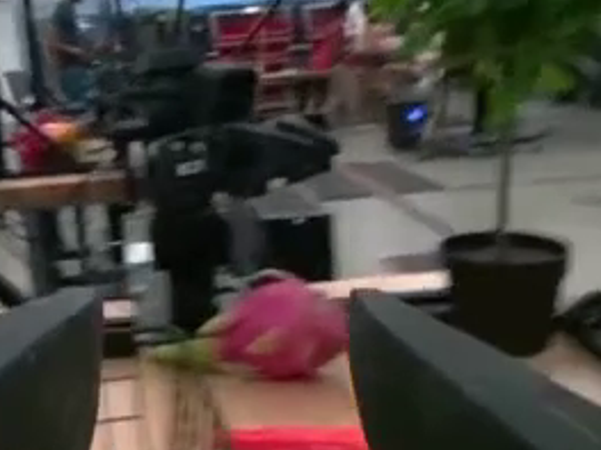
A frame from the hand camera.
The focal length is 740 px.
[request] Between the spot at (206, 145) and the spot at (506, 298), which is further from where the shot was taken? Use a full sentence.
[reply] Comparing how far the spot at (506, 298) and the spot at (206, 145) are from the camera, the farther is the spot at (506, 298).
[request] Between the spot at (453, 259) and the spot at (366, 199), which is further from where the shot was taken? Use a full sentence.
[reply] Comparing how far the spot at (366, 199) and the spot at (453, 259) are from the camera, the farther is the spot at (366, 199).
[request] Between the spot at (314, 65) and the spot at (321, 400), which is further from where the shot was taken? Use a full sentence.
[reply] Comparing how far the spot at (321, 400) and the spot at (314, 65) are from the camera, the farther is the spot at (314, 65).
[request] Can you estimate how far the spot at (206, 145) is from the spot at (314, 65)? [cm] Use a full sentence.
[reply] A straight line from the spot at (314, 65) to the spot at (206, 145) would be 470.9 cm long.
